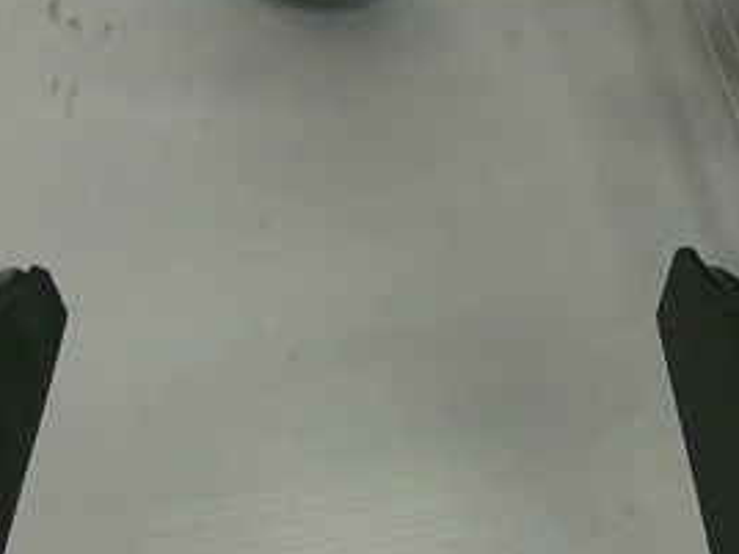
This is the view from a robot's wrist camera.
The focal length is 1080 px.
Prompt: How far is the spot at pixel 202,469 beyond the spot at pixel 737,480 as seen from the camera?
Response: Approximately 285 mm.

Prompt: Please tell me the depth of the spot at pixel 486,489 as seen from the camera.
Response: Approximately 426 mm.

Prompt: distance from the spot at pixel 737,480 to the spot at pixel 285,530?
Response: Approximately 299 mm.

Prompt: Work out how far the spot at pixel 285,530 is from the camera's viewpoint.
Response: Approximately 405 mm.

